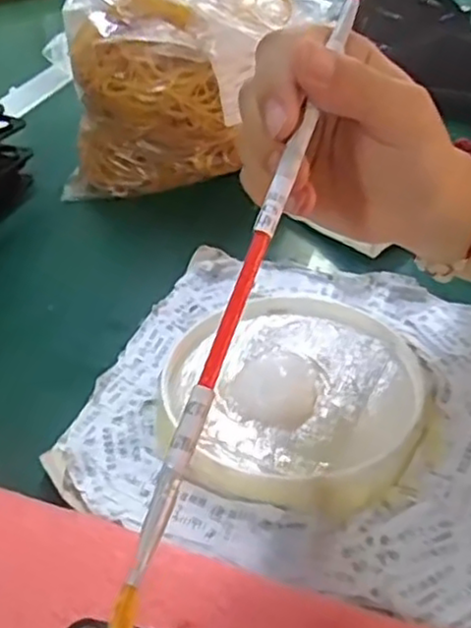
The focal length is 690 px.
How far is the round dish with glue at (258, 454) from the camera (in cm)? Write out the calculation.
Edge pixels: (157, 405), (427, 405)
Actual size ≈ 12.7 cm
Size in pixels = 427 − 157 = 270 px
Distance from the camera = focal length × actual size ÷ size in pixels = 690 × 12.7 ÷ 270 = 32.5 cm
